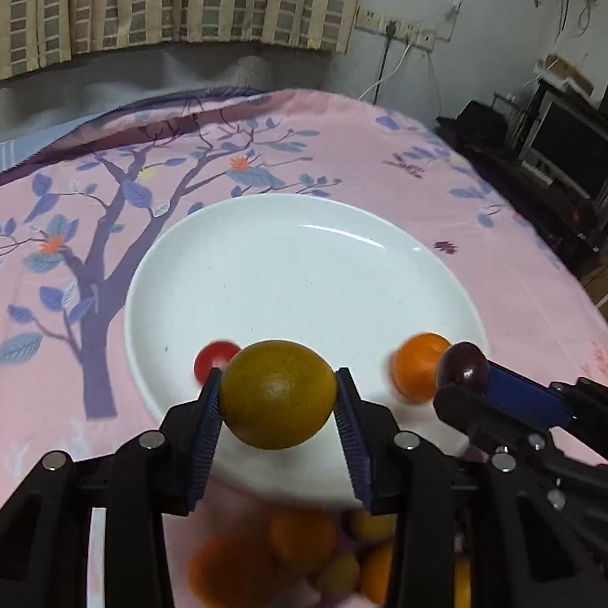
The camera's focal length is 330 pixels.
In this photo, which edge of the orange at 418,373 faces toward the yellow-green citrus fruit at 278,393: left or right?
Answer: left
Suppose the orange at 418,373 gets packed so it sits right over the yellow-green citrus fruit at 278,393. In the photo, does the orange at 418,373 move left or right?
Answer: left
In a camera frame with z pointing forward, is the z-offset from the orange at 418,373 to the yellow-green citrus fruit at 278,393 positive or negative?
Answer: negative
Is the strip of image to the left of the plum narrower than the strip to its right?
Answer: no
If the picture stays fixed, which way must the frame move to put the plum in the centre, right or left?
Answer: right
